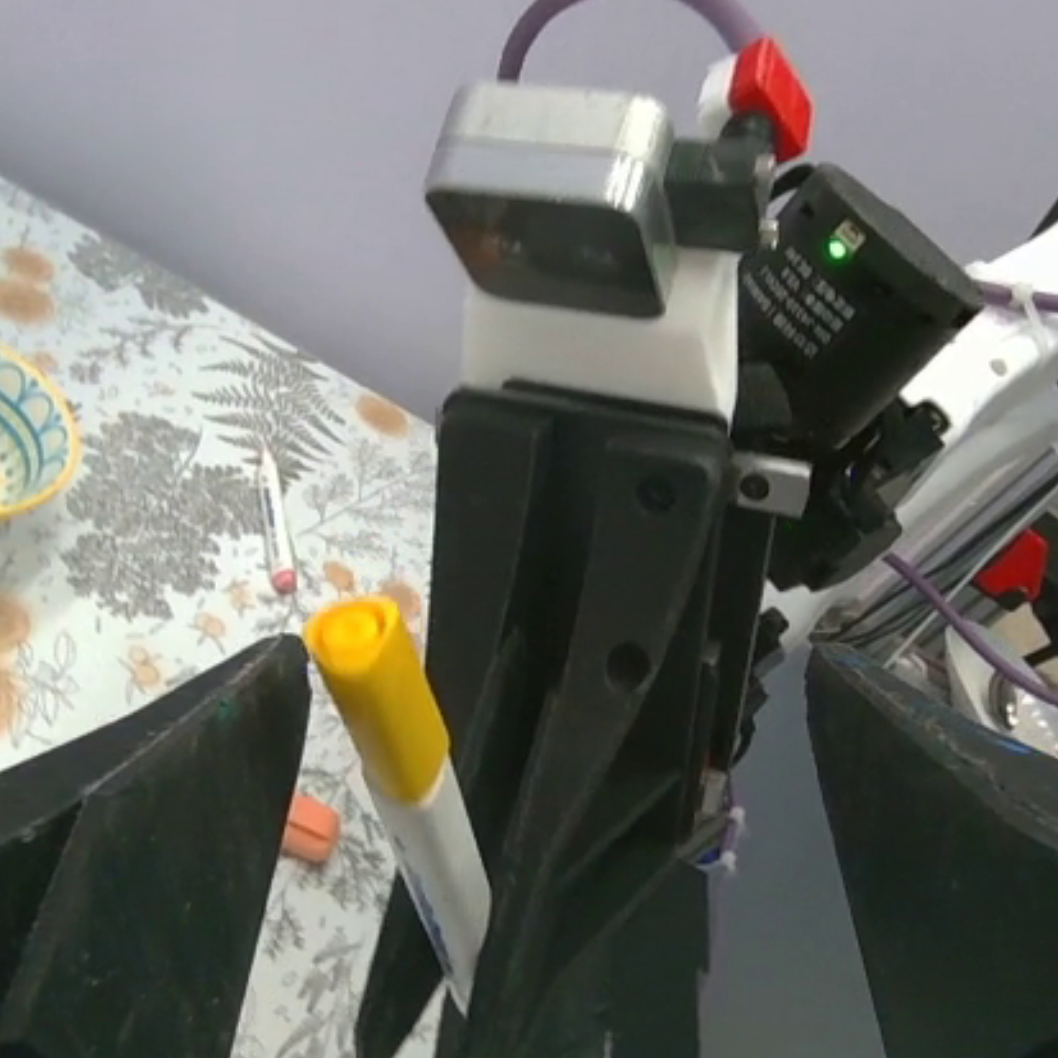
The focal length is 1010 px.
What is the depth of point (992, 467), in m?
0.49
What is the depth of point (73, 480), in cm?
51.5
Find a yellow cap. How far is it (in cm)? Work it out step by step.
Pixel: (359, 644)
Edge pixels: (343, 717), (424, 679)
Apparent size = √((424 − 343)² + (717 − 679)²) = 89 px
Physical size ≈ 1.1 cm
Depth = focal length × physical size ÷ apparent size = 1010 × 1.1 ÷ 89 = 12.5 cm
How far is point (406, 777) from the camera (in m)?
0.13
